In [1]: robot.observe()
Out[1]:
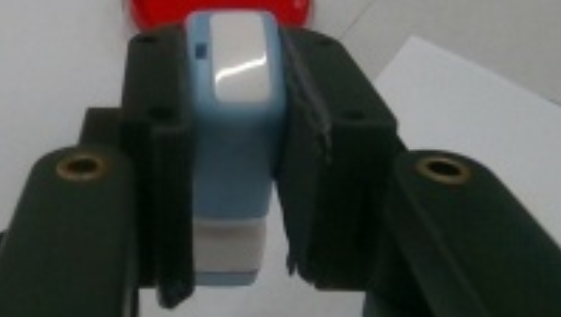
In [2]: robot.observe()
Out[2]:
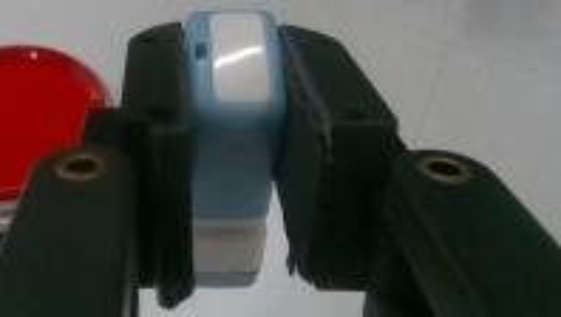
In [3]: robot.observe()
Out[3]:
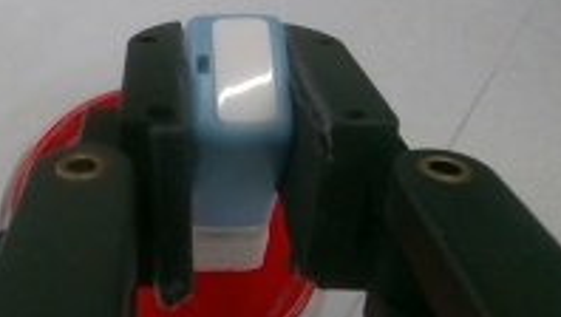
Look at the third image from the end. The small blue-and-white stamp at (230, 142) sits 10.2 centimetres from the camera.
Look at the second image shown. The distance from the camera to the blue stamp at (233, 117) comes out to 9.9 centimetres.
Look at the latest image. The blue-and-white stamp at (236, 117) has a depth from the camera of 9.5 centimetres.
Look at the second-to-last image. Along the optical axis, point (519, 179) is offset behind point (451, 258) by 18.8 centimetres.
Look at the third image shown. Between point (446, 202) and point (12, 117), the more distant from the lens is point (12, 117).
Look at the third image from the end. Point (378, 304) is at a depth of 8.9 centimetres.
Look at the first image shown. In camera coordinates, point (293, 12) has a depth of 25.2 centimetres.
